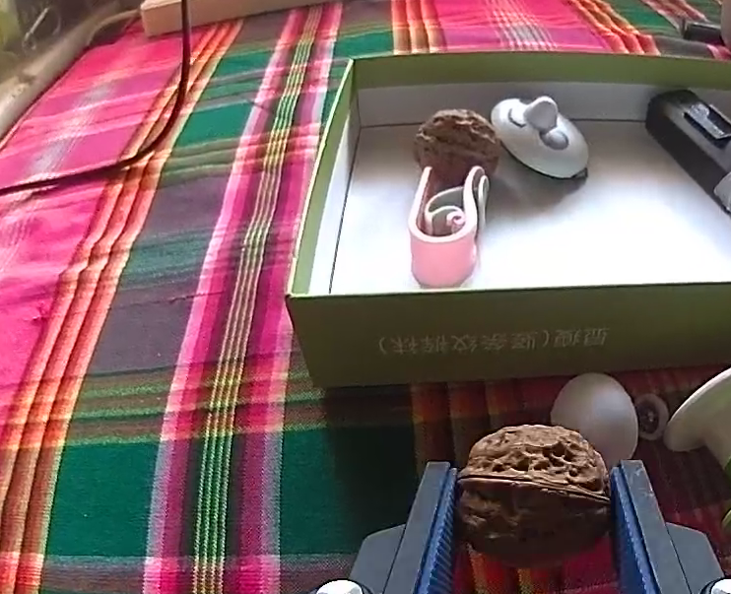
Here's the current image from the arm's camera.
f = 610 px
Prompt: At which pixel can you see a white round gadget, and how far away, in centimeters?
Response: (x=540, y=139), 21.4 cm

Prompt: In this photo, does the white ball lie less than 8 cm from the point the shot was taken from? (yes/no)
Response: no

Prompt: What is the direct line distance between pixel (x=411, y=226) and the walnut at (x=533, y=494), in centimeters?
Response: approximately 10.4 cm

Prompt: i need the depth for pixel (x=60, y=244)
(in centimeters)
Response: approximately 24.9 cm

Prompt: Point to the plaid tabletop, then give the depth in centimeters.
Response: (x=90, y=444), 17.3 cm

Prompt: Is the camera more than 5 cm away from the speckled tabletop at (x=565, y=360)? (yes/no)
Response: no speckled tabletop visible

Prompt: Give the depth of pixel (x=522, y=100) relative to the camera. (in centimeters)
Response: approximately 22.9 cm

